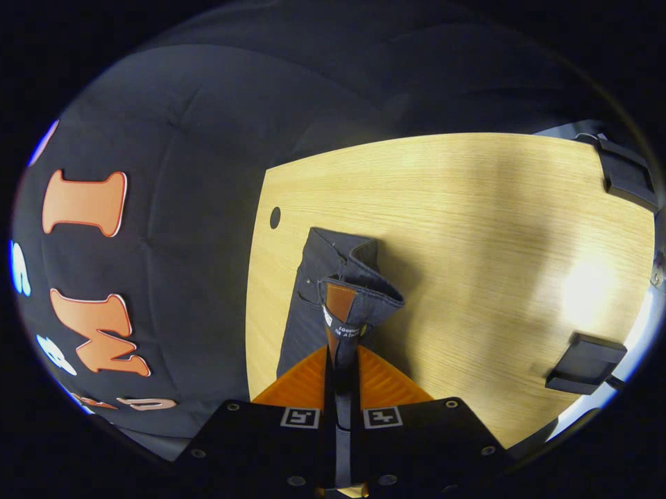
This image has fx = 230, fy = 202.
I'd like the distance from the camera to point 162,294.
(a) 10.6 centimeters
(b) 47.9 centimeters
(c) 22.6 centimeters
(b)
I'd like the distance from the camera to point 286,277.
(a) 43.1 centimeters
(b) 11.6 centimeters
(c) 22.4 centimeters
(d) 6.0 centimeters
(a)
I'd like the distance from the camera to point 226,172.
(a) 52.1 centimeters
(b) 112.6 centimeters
(a)
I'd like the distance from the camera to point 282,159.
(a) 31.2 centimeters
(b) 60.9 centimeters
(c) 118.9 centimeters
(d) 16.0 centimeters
(b)
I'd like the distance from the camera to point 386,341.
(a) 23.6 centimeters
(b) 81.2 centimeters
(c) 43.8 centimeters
(a)
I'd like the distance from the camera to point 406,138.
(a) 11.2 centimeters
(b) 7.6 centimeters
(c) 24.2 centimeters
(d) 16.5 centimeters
(c)
